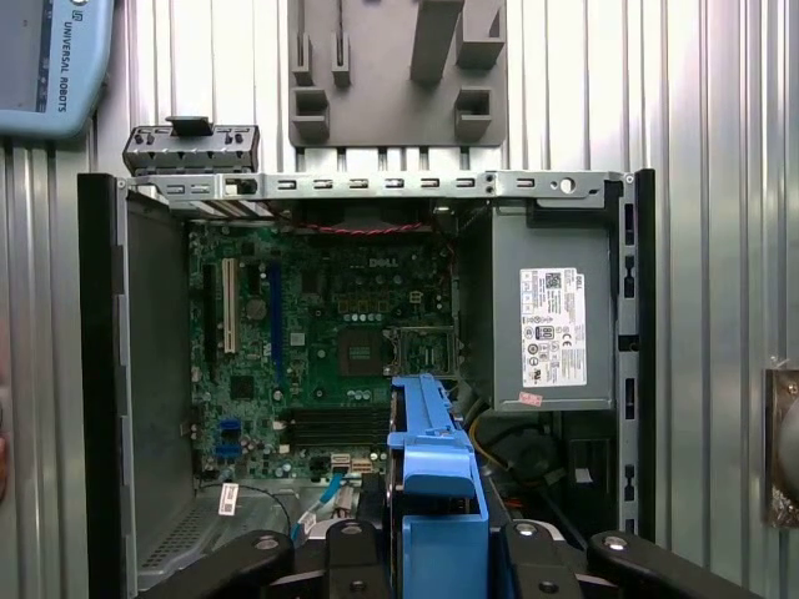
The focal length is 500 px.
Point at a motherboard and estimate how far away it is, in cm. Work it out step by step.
Position in the image: (308, 318)
Endpoints: (191, 351), (457, 351)
Size in pixels = 457 - 191 = 266 px
True size ≈ 24.7 cm
Distance = focal length * true size / size in pixels = 500 * 24.7 / 266 = 46.4 cm
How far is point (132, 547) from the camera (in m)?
0.31
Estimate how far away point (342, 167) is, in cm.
48.0
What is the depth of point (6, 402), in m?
0.47
